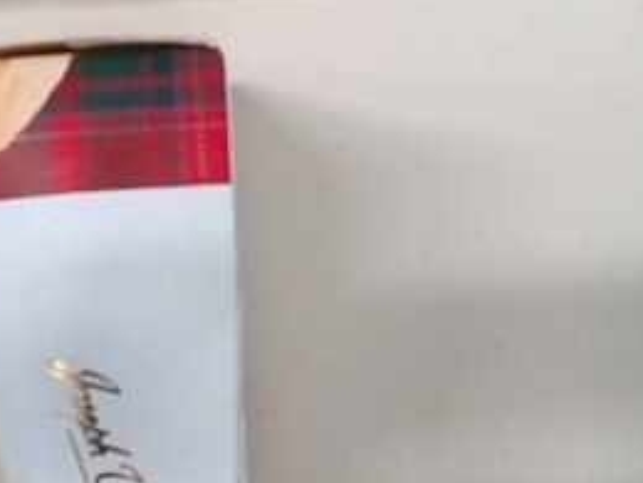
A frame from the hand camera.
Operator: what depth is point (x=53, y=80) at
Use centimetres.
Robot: 12.3 cm
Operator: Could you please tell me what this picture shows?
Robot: It shows part of a box-like package with a tartan band and a pale panel, resting against a plain light grey surface.
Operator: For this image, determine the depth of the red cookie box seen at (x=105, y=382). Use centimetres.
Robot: 13.0 cm
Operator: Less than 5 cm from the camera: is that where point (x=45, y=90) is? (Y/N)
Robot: N
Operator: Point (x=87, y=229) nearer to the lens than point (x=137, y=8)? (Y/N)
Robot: Y
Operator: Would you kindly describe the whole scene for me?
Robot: A package with a red and dark green tartan band and a pale bluish-white panel fills the left side of the view, cut off by the edge of the photo. Gold script-style lettering runs sideways on the pale panel. The rest of the view is a plain light grey surface with soft shadows.
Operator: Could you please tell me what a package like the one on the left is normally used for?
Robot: Holding and protecting a product
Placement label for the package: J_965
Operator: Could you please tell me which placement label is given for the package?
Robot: J_965
